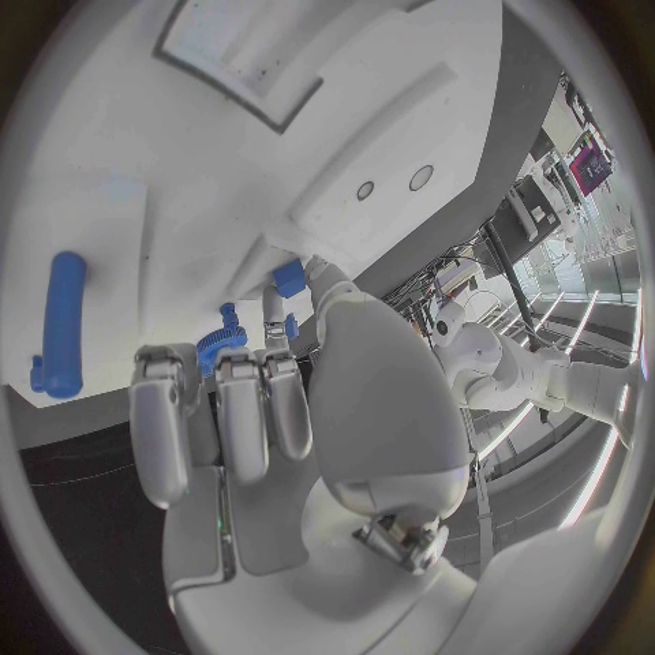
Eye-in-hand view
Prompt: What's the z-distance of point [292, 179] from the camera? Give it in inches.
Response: Close to 3.2 inches.

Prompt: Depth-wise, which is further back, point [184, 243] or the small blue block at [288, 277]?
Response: The small blue block at [288, 277] sits farther back.

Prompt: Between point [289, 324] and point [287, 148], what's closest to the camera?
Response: I'd say point [287, 148].

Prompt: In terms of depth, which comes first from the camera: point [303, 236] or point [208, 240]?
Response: Point [208, 240] is in front.

